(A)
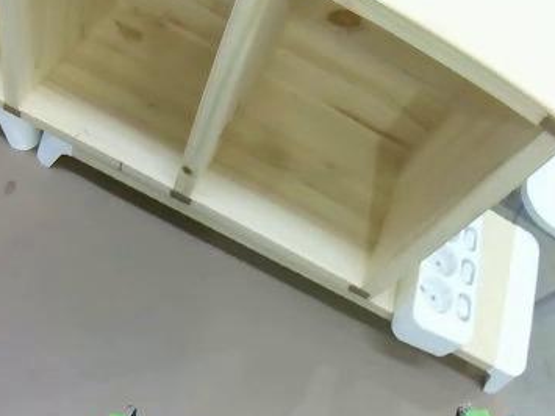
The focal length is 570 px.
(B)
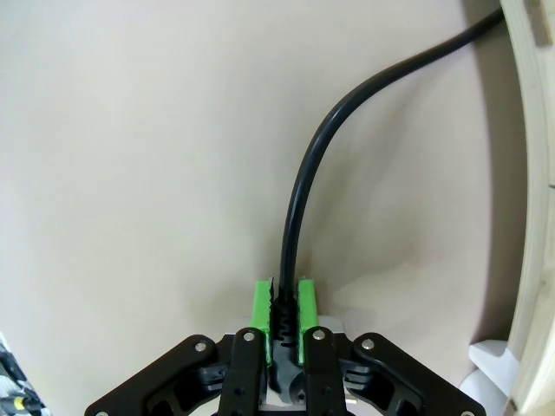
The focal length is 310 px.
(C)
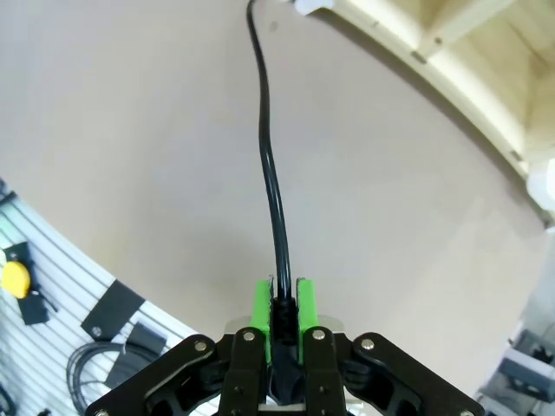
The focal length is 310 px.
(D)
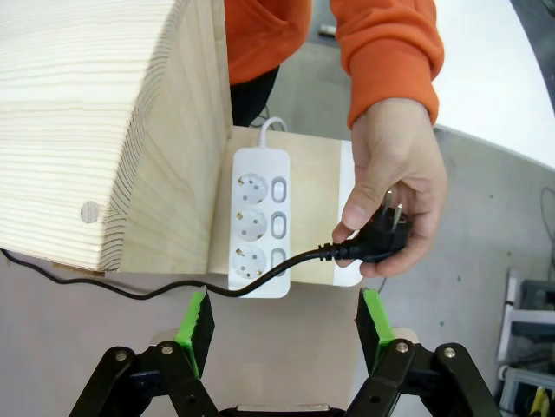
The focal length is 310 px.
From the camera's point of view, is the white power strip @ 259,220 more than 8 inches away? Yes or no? yes
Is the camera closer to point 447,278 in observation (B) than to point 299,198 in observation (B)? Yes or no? no
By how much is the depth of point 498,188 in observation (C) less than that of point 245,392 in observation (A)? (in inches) 4.2 inches
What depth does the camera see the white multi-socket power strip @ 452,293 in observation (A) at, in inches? 20.7 inches
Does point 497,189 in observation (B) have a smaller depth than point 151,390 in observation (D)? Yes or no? no
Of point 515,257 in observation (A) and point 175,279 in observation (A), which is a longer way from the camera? point 515,257 in observation (A)
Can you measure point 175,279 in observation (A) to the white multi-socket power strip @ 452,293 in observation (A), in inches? 10.6 inches
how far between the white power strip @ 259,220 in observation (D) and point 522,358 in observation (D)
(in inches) 77.8 inches
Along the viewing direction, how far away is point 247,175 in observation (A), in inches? 21.3 inches
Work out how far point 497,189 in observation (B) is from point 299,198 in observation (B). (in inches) 4.3 inches
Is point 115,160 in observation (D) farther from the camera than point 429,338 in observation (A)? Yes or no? no
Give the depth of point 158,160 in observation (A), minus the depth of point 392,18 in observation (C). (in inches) 8.8 inches
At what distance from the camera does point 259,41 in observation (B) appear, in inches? 5.2 inches
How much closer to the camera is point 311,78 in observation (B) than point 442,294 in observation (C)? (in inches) 9.9 inches
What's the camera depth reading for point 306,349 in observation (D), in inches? 16.4 inches
